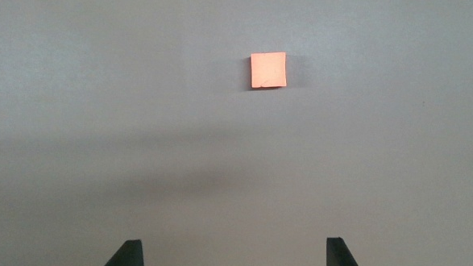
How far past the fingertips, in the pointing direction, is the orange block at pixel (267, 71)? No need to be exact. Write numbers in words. Four hundred five millimetres.
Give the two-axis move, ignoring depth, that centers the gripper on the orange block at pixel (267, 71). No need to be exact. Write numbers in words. Right: thirty-six millimetres, then up: one hundred seventeen millimetres.
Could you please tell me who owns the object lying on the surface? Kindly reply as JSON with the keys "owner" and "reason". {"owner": null, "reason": "The photo does not show who owns the object, so I cannot tell."}
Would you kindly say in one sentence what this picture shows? The picture shows a small orange block on a plain grey surface, with two dark gripper fingertips at the bottom edge.
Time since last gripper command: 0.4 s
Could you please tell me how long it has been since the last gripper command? It has been 0.4 s.
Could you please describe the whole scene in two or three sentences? A small, square orange block sits on a plain, smooth grey surface, a little above the middle of the view. Soft shadows and faint reflections fall across the surface. The dark tips of what appear to be the gripper's two fingers show at the bottom edge.
